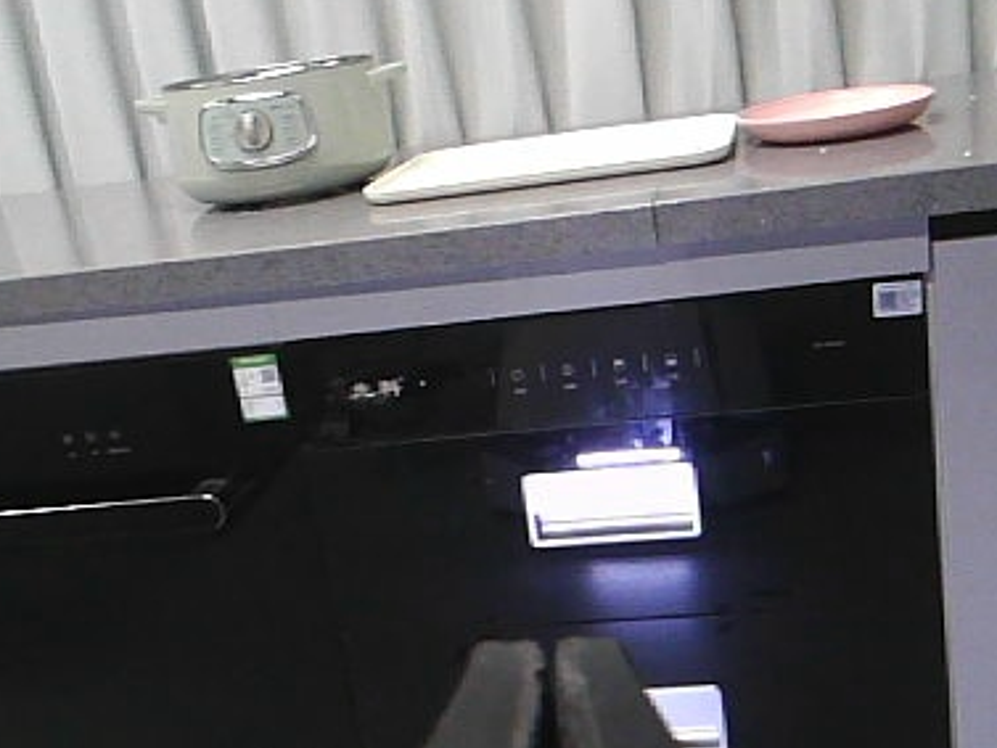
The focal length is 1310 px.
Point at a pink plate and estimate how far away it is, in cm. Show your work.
Position in the image: (852, 109)
Edges: (742, 128), (928, 101)
Size in the image = √((928 - 742)² + (128 - 101)²) = 188 px
Actual size ≈ 17.8 cm
Depth = focal length · actual size / size in the image = 1310 · 17.8 / 188 = 124.0 cm
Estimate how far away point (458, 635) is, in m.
1.31
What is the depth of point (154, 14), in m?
1.77
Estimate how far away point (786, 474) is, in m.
1.19
